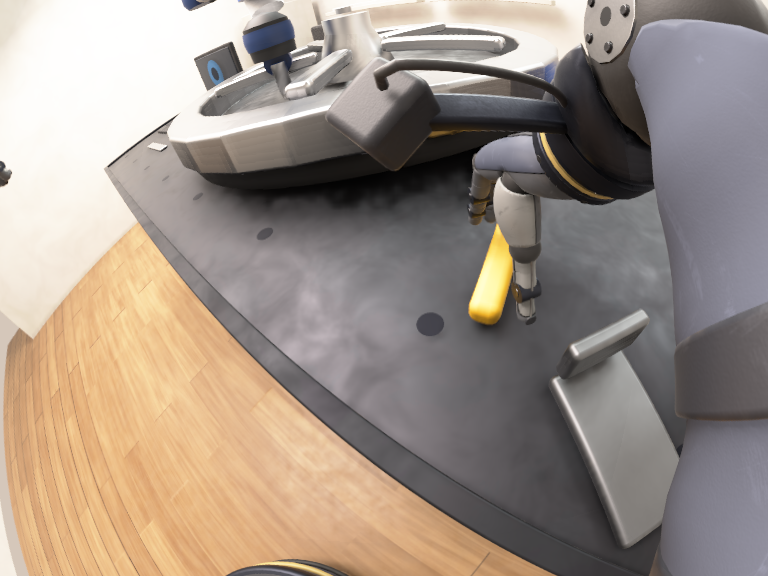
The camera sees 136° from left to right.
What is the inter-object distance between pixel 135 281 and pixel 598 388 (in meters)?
2.584

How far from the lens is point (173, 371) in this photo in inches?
52.51

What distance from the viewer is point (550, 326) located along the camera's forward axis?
273mm

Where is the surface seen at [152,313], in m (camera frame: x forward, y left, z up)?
(1.623, 1.408, -0.155)

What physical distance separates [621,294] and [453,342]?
190 millimetres

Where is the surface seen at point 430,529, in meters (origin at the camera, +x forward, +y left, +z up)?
(0.801, -0.143, -0.744)

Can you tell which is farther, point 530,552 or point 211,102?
point 211,102

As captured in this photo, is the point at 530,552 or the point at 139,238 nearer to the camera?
the point at 530,552

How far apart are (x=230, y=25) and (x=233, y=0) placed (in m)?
0.292

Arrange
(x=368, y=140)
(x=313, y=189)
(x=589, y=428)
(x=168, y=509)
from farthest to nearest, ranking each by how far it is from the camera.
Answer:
(x=168, y=509) > (x=313, y=189) > (x=589, y=428) > (x=368, y=140)

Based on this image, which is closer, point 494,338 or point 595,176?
point 595,176

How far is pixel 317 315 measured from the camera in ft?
1.081

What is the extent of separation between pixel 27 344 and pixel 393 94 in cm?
399.6

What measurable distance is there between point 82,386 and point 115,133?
2.124 meters

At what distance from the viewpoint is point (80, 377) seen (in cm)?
140.8

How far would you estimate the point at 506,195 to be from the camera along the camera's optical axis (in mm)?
177

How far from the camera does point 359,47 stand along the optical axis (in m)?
0.610

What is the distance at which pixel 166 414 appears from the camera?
46.75 inches

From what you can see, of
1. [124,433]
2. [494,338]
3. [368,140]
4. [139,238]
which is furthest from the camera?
[139,238]

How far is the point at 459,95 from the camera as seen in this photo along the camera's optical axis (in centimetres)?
8.9

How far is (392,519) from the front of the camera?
2.757 feet

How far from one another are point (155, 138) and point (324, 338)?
4.908ft

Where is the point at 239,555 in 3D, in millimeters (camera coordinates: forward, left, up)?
(788, 509, -943)
